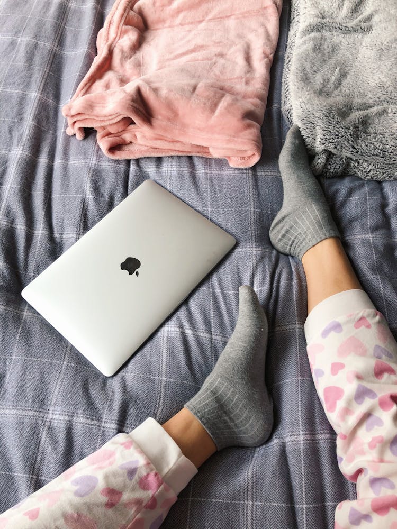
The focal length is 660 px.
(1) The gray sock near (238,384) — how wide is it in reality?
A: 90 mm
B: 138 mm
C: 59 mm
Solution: A
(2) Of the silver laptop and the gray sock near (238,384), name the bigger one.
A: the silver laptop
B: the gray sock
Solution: A
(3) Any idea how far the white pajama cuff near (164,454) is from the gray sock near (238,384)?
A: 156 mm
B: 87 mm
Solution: A
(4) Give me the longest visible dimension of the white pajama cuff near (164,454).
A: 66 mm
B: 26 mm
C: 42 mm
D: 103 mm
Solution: D
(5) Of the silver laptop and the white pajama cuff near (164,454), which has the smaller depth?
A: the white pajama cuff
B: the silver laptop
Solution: A
